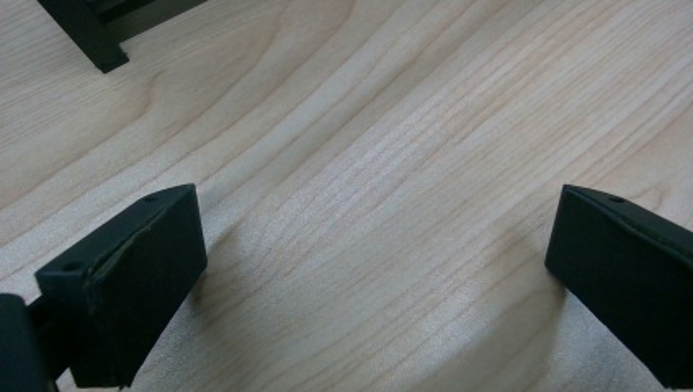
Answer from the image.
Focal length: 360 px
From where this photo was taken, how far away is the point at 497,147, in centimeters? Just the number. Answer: 10.8
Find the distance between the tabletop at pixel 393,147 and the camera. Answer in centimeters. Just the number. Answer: 10.7
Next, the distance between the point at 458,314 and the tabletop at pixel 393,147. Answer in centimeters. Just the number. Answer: 5.0
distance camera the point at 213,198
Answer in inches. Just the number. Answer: 3.9
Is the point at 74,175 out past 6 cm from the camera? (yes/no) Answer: yes
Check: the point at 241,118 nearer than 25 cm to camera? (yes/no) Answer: yes
